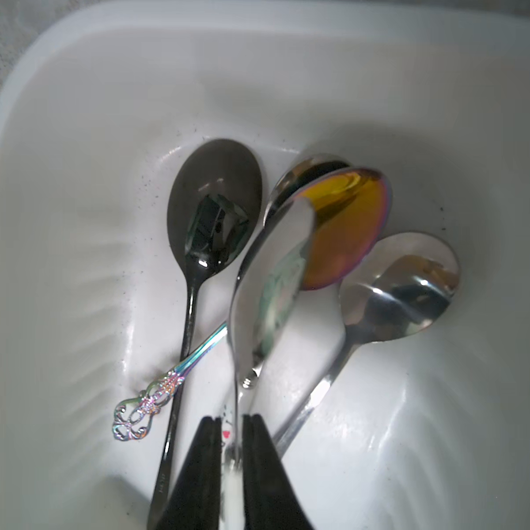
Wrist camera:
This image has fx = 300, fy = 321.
distance from fingertips to the spoon at x=396, y=293: 3 in
